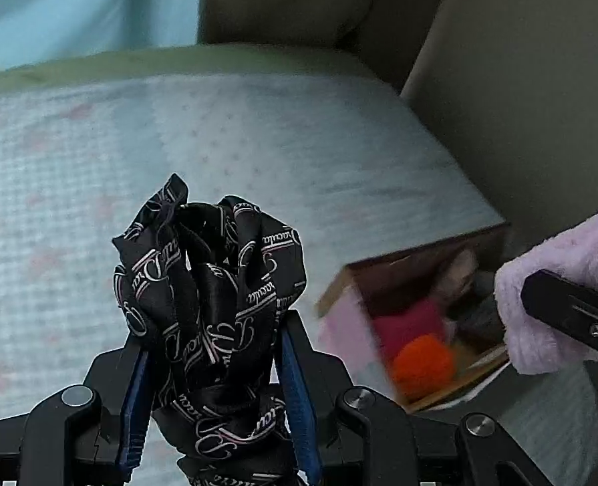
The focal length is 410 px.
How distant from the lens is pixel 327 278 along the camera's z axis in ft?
1.874

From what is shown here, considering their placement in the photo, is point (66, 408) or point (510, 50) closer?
point (66, 408)

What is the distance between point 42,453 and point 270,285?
0.074m

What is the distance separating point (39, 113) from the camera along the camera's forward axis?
0.565 meters

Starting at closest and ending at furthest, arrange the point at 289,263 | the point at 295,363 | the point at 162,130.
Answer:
the point at 295,363
the point at 289,263
the point at 162,130

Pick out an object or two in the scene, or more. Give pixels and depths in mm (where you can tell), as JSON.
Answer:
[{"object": "fluffy lilac cloth", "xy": [594, 269]}, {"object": "orange ball", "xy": [423, 363], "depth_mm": 453}, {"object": "open cardboard box", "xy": [420, 316], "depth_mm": 522}, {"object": "knotted black scarf", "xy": [220, 336], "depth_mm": 105}]

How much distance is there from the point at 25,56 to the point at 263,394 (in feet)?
3.182

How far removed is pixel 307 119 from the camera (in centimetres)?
74.3

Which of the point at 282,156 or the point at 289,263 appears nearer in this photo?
the point at 289,263

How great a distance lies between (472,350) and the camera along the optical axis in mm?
554

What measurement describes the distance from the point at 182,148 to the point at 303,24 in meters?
0.419

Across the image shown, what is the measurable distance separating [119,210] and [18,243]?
0.153 m

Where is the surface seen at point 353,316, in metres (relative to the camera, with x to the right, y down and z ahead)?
(0.061, 0.081, 0.445)

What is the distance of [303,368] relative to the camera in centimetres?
9.7

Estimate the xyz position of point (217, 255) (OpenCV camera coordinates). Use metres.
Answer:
(-0.023, 0.004, 0.116)

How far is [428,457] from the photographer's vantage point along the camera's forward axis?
0.074 m

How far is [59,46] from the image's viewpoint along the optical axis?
743 mm

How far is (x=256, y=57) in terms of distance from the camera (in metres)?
0.816
